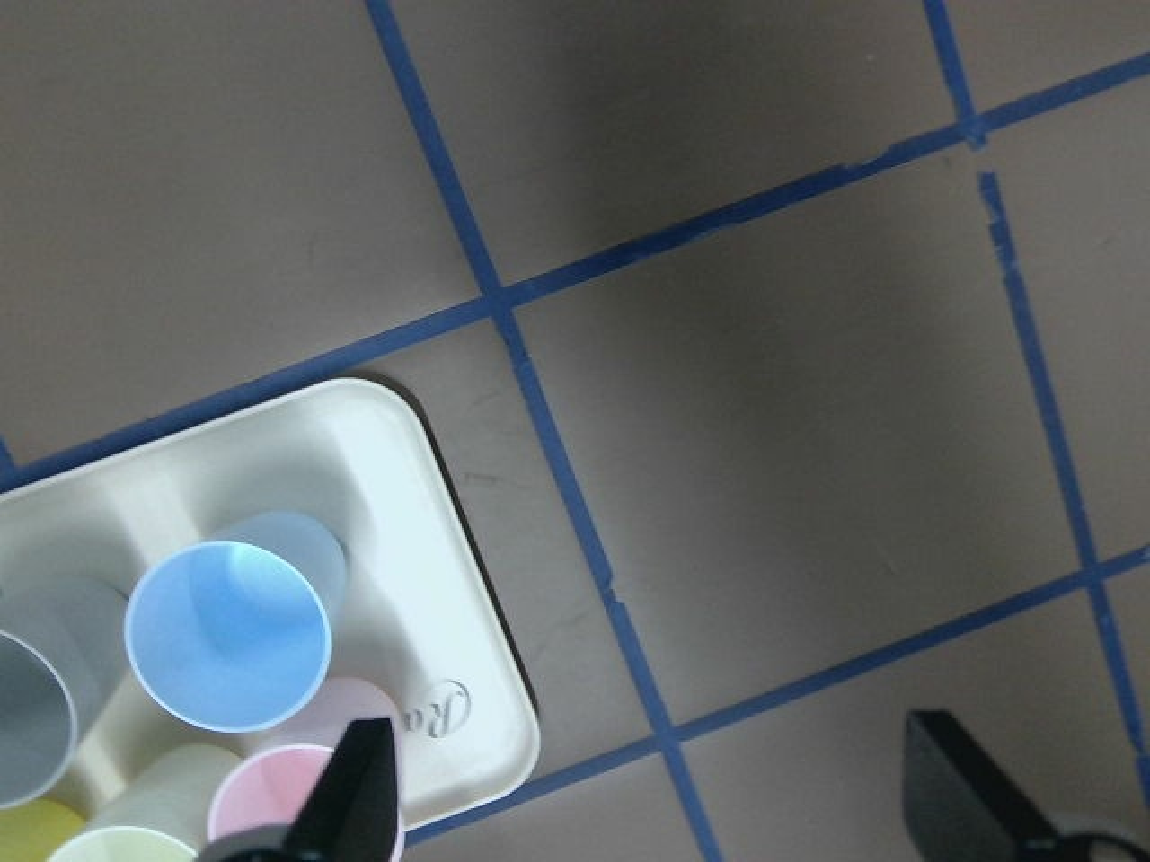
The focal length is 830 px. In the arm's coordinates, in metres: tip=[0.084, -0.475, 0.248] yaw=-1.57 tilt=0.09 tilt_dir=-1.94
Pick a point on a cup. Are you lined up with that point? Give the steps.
Cup: at (61, 650)
Spot straight below the gripper: (565, 478)
Error right in the image ~ -0.207 m
Error up in the image ~ -0.050 m
Image right, in the arm's axes = (cos(yaw), sin(yaw)) = (cos(-1.57), sin(-1.57)) = (0.001, -1.000)
Image up, in the arm's axes = (-sin(yaw), cos(yaw)) = (1.000, 0.001)
Move = error right * image right + error up * image up = -0.207 * (0.001, -1.000) + (-0.050) * (1.000, 0.001) = (-0.050, 0.207) m
Goal = tip + move = (0.084, -0.475) + (-0.050, 0.207) = (0.034, -0.268) m
Distance to move = sqrt((-0.050)**2 + 0.207**2) = 0.213 m
Lined up (within 0.02 m)? 0.213 >= 0.02, so no
